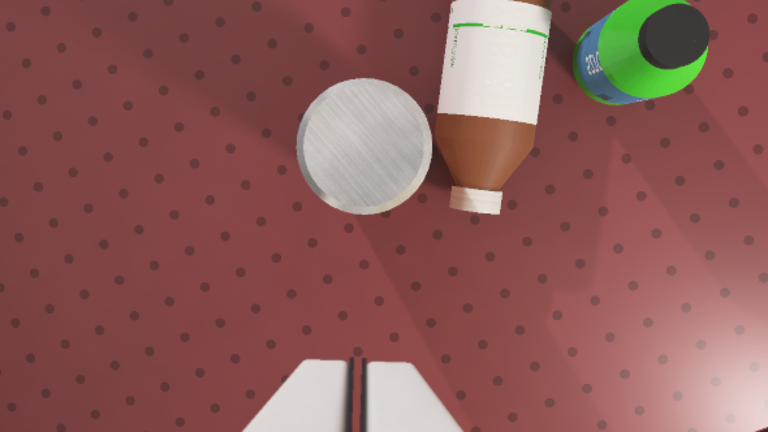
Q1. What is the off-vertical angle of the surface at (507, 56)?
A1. ~82 deg

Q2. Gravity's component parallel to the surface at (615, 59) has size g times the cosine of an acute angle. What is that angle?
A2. ~32 deg

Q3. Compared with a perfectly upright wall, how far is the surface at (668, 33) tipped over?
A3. ~90 deg

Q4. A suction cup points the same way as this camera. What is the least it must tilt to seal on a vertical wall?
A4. ~85 deg

